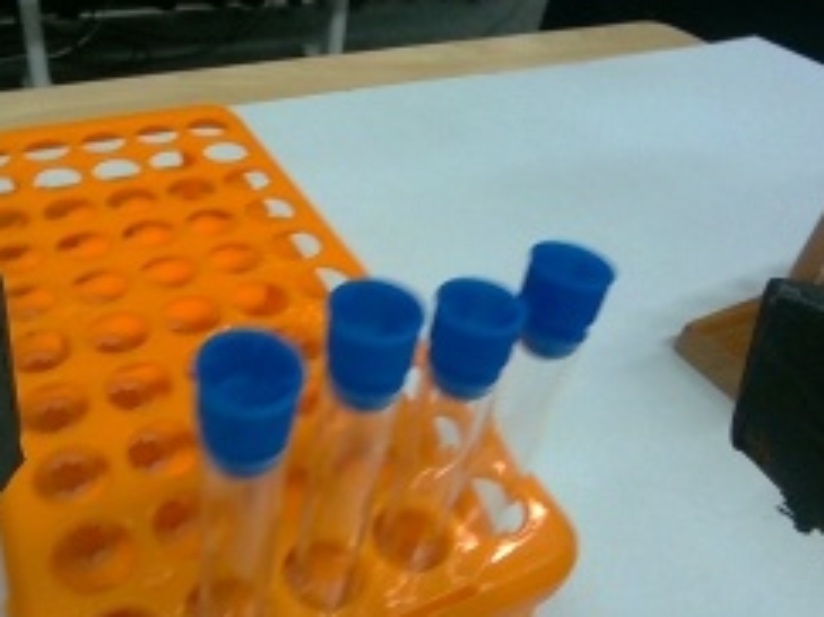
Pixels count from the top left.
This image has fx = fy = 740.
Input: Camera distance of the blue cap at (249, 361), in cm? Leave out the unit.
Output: 11.0
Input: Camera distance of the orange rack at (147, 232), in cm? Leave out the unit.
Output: 25.9
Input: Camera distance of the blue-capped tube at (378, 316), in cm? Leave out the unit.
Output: 12.4
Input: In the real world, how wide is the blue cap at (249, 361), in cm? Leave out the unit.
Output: 1.4
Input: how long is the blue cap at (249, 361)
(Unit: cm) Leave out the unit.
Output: 2.2
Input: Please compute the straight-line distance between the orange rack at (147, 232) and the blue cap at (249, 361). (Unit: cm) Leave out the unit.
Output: 15.8
